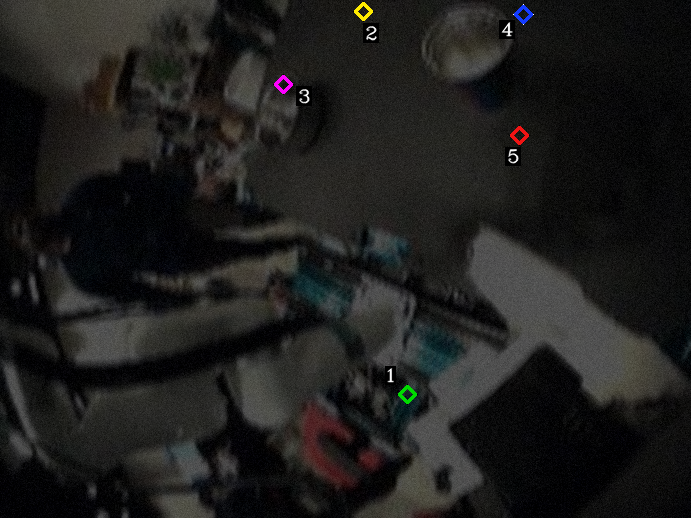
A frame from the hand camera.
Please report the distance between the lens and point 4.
0.194 m

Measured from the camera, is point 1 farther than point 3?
Yes

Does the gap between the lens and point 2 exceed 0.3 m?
Yes

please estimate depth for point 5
0.253 m

